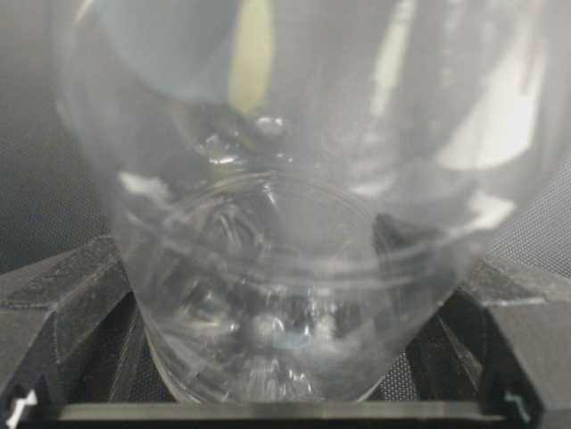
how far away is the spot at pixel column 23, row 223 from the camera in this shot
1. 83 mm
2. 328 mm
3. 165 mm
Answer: 3. 165 mm
